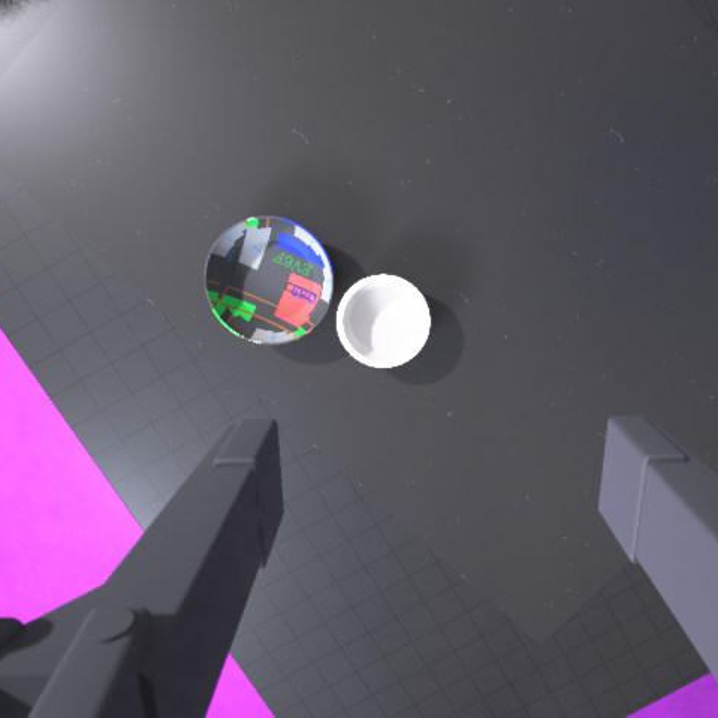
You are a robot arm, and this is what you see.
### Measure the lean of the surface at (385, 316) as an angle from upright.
Roughly 90°

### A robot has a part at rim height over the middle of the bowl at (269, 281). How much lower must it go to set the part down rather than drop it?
Roughly 1.9 cm

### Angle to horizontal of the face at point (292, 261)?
Roughly 0°

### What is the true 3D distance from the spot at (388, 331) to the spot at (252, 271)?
Roughly 10.4 cm

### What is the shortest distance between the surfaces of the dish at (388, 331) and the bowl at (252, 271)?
Roughly 0.6 cm

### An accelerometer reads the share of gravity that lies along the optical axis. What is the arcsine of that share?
Roughly 80°

